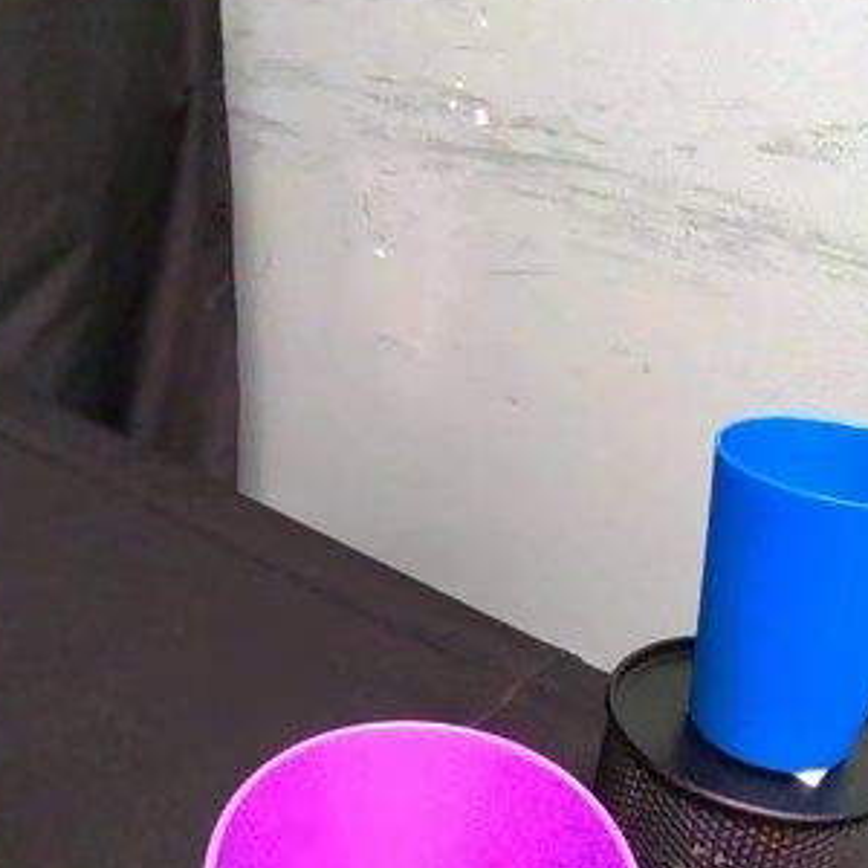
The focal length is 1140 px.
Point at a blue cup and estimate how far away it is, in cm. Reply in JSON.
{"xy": [837, 516], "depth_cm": 26.2}
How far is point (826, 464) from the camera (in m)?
0.317
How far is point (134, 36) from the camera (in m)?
0.871
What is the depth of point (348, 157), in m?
0.891
